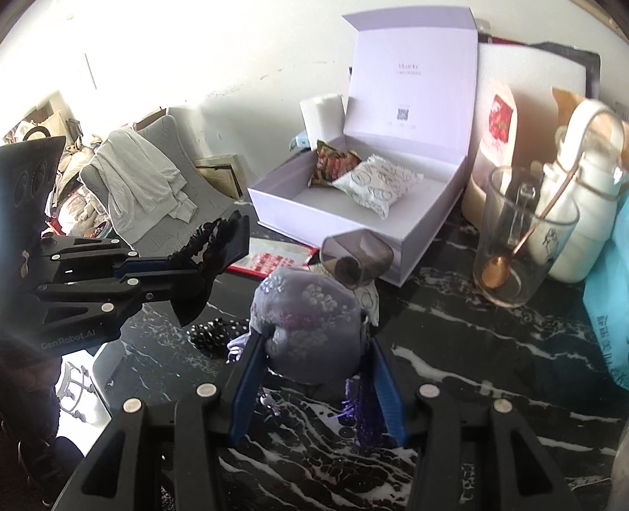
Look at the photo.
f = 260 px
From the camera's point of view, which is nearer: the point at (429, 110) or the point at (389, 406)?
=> the point at (389, 406)
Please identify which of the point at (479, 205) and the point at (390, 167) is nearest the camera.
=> the point at (479, 205)
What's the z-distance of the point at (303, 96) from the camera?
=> 660 mm
